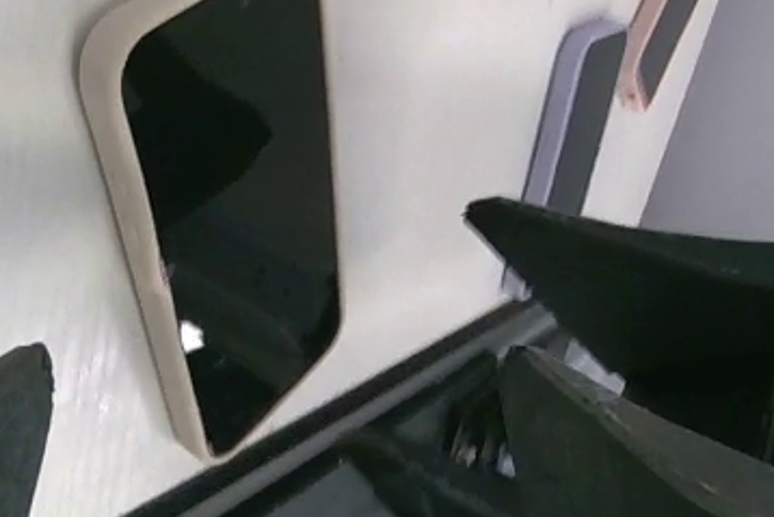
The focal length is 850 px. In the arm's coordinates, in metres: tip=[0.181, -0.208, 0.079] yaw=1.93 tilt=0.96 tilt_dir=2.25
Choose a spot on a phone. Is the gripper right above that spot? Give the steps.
Phone: at (204, 72)
Spot straight below the gripper: (22, 236)
Error right in the picture ≈ 0.048 m
Error up in the picture ≈ 0.024 m
Picture right, in the arm's axes = (cos(yaw), sin(yaw)) = (cos(1.93), sin(1.93)) = (-0.352, 0.936)
Picture up, in the arm's axes = (-sin(yaw), cos(yaw)) = (-0.936, -0.352)
Move = error right * picture right + error up * picture up = 0.048 * (-0.352, 0.936) + 0.024 * (-0.936, -0.352) = (-0.039, 0.036) m
Goal = tip + move = (0.181, -0.208) + (-0.039, 0.036) = (0.142, -0.172) m
Distance to move = sqrt((-0.039)^2 + 0.036^2) = 0.053 m
Lined up (within 0.02 m)? 0.053 >= 0.02, so no
